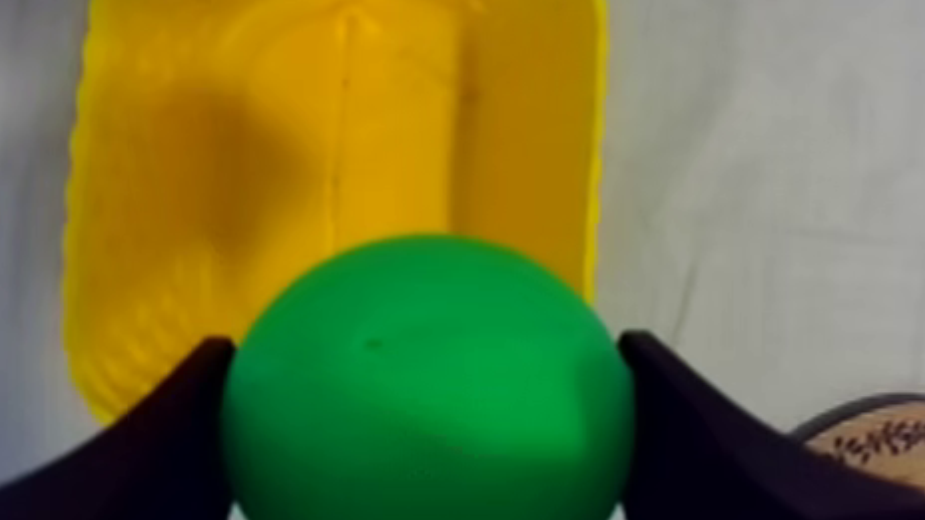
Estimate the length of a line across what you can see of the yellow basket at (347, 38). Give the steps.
Real size ≈ 18.5 cm
Opposite edges: (72, 140), (597, 140)
Size in the image = 597 - 72 = 525 px
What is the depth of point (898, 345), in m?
0.39
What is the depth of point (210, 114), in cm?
35.1
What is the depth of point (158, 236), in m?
0.31
